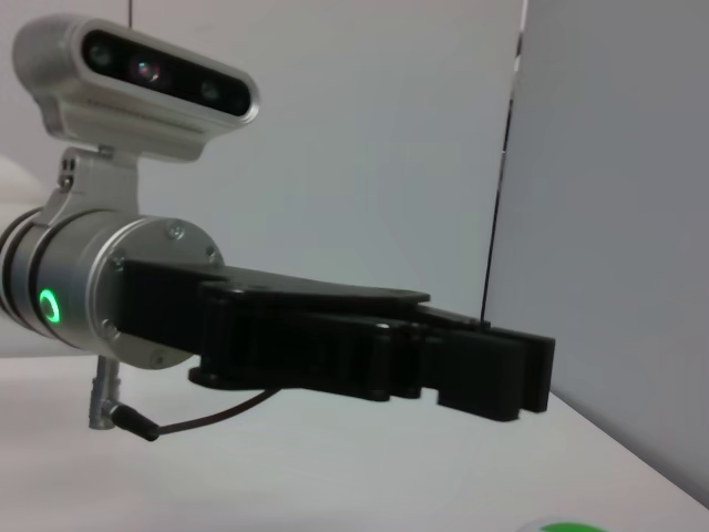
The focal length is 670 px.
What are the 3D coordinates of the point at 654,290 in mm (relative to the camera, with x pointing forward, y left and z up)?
(562, -243, -19)

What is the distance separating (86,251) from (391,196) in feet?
1.744

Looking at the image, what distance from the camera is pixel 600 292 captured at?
62.3 centimetres

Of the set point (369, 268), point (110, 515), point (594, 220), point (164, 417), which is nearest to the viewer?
point (110, 515)

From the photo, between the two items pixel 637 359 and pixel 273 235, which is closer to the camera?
pixel 637 359

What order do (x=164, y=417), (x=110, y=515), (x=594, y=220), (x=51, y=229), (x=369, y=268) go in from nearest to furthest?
1. (x=51, y=229)
2. (x=110, y=515)
3. (x=164, y=417)
4. (x=594, y=220)
5. (x=369, y=268)

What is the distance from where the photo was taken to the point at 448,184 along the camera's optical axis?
745mm

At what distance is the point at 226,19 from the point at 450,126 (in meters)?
0.254

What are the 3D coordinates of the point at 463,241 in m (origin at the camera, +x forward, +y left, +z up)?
(0.770, -0.117, 0.030)

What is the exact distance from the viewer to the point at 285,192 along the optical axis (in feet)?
2.287

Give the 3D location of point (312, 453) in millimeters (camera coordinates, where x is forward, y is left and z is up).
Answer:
(503, 37, -139)

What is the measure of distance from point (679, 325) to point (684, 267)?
4.6cm

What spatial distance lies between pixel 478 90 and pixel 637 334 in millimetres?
309

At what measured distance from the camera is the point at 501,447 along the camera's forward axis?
0.535 metres

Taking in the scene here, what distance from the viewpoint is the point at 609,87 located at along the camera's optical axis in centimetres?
60.2

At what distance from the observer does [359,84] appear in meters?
0.688

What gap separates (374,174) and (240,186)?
0.468 ft

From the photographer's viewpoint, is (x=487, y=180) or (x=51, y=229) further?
(x=487, y=180)

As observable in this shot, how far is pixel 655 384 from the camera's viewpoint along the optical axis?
56.5cm

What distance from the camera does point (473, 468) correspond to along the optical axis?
500mm

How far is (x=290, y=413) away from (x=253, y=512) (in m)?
0.135

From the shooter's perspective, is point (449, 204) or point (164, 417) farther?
point (449, 204)

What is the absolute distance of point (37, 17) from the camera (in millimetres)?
596
